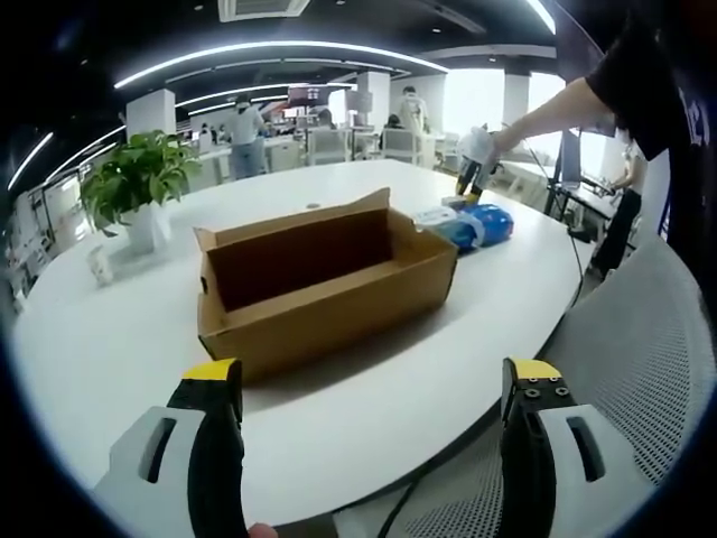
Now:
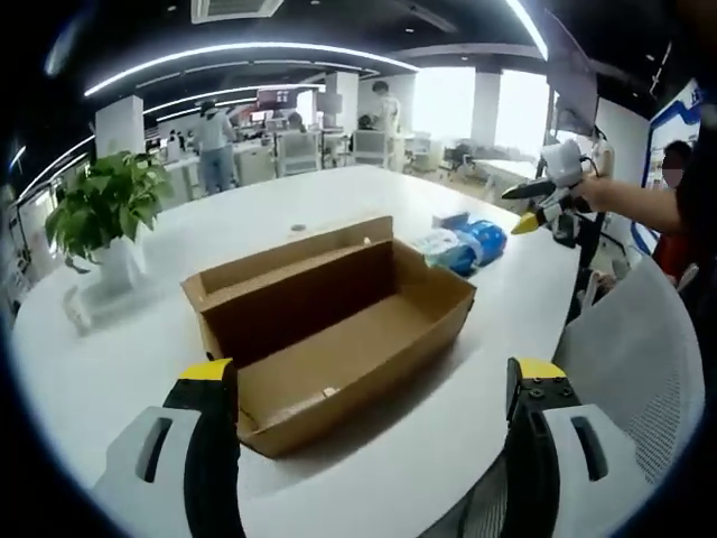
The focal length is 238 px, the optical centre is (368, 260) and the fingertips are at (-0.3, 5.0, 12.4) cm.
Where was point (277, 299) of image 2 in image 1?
[275, 247]
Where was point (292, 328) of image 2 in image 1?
[289, 277]
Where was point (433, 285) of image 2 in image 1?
[418, 247]
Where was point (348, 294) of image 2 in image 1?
[343, 253]
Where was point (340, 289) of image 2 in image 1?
[334, 247]
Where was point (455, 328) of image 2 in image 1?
[439, 289]
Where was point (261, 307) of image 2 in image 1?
[261, 252]
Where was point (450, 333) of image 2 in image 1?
[433, 292]
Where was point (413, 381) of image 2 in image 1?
[395, 333]
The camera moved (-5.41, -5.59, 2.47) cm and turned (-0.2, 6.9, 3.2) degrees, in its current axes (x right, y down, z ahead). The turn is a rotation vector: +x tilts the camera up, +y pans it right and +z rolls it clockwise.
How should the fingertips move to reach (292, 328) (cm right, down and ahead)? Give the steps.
In image 1: (289, 277)
Lens distortion: too large to triangulate
Depth: about 29.3 cm
Right of the camera: about -10.0 cm
Down from the camera: about 8.9 cm
From the fingertips = (right, down, depth) - fingertips = (-10.0, 8.9, 29.3) - (-0.3, 5.0, 12.4) = (-9.7, 3.9, 16.9) cm
Would closing now pinch that exact spot? no
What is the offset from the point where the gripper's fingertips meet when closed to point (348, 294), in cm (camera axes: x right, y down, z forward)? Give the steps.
In image 1: (343, 253)
Lens distortion: small
Without the rotation = (343, 253) rotated by (0.2, -6.9, -3.2) degrees = (313, 254)
Disparity in y = 254 - 294 = -40 px
Pixels from centre = 254 - 260 = -6 px
Depth = (focal length * move down - pixels from centre * move ahead) / disparity = (238 * (-5.59) - (-6) * 2.47) / (-40) = (-1330.42 - (-14.82)) / (-40) = -1315.6 / (-40) = 32.9 cm
Right of the camera = (x - centre x) * depth / focal length = (348 - 368) * 32.9 / 238 = -2.8 cm
Down from the camera = (y - centre y) * depth / focal length = (294 - 260) * 32.9 / 238 = 4.7 cm
From the fingertips = (right, down, depth) - fingertips = (-2.8, 4.7, 32.9) - (-0.3, 5.0, 12.4) = (-2.5, -0.3, 20.5) cm
Would closing now pinch that exact spot? no
